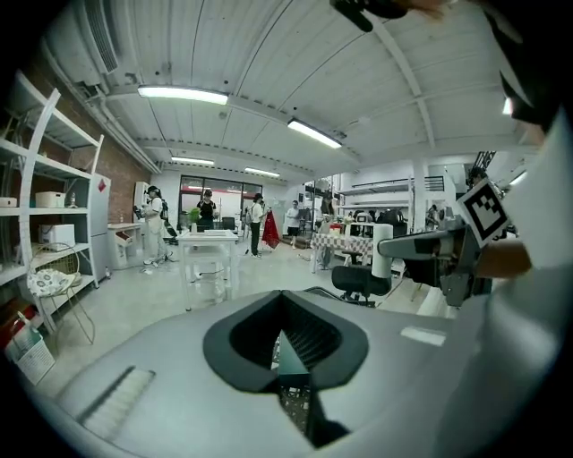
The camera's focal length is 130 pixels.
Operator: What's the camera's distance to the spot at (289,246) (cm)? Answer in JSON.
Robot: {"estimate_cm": 515.1}
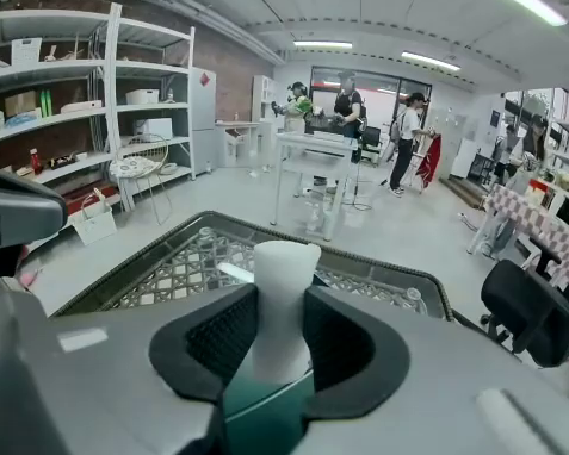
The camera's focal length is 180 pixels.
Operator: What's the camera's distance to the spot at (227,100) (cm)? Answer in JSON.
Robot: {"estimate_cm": 309.8}
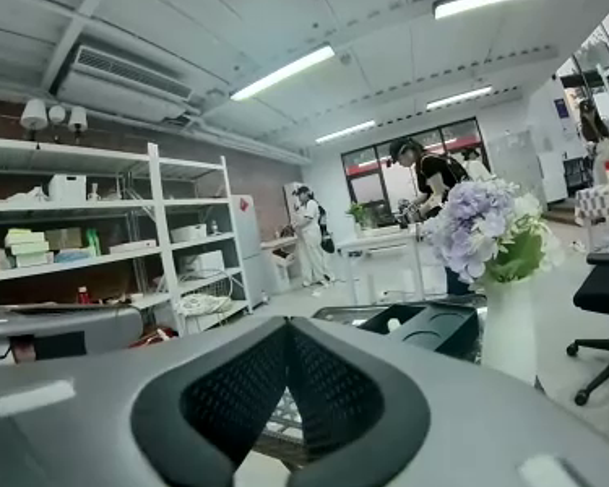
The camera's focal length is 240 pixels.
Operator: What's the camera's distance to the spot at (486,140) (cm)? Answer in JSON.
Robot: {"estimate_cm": 447.7}
